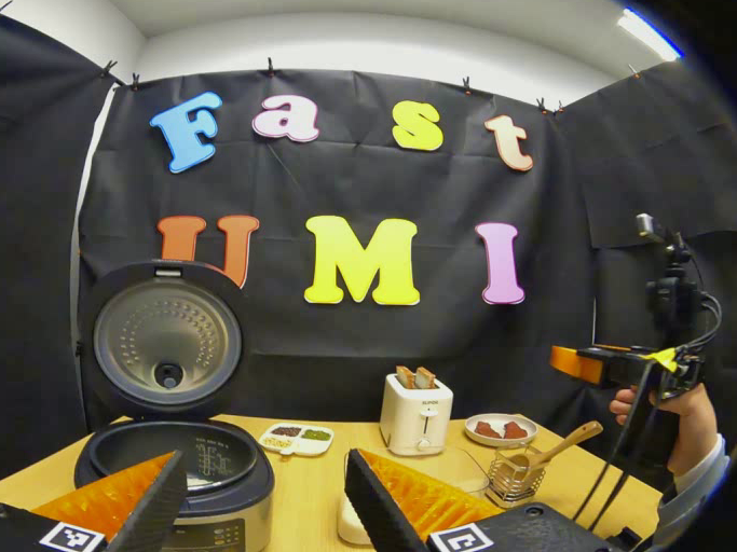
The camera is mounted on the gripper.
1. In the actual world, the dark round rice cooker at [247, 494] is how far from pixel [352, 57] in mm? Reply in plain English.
~1497 mm
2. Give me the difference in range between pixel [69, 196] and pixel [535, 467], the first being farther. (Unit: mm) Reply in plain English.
by 346 mm
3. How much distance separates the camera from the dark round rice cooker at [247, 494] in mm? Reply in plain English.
It's about 250 mm away.
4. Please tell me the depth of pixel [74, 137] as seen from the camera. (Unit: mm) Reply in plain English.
733 mm or so.
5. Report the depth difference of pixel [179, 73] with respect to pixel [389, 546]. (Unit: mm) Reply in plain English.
906 mm.
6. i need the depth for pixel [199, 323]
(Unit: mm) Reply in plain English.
It's roughly 395 mm from the lens.
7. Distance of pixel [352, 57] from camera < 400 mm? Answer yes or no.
No
